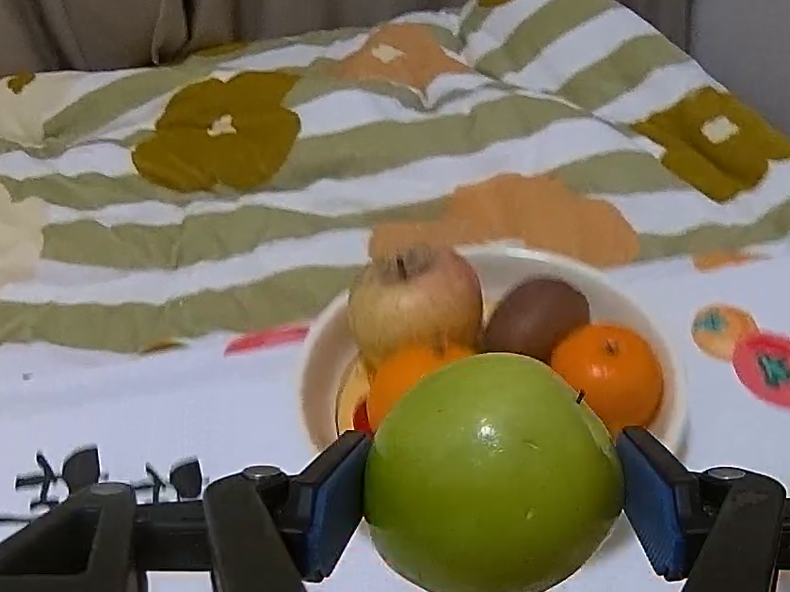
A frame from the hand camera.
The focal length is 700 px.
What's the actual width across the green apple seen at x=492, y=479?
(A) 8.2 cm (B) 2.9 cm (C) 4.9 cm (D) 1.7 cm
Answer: C
